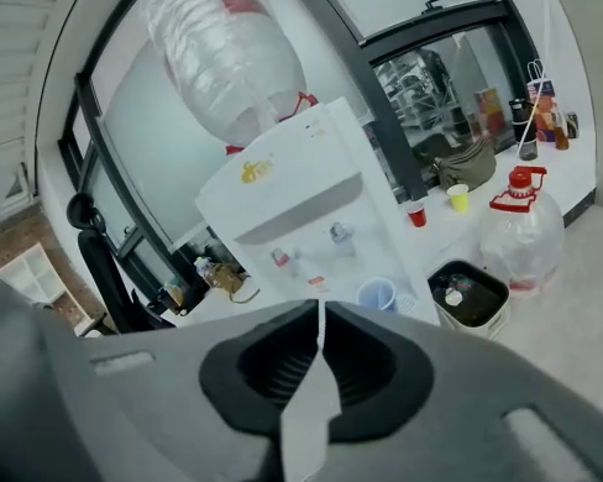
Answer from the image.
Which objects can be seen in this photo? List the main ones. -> Water dispenser, water bottles, cups, bin, bag, windows
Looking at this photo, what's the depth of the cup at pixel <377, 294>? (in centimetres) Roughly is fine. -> 34
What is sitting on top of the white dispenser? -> A large clear water bottle
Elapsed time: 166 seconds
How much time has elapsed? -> 166 seconds
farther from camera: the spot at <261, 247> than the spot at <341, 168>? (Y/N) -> Y
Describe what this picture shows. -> A tilted wrist-camera view of a room shows a white water dispenser with a large bottle on top, near windows and a ledge with cups and other items.
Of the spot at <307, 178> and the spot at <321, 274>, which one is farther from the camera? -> spot at <321, 274>
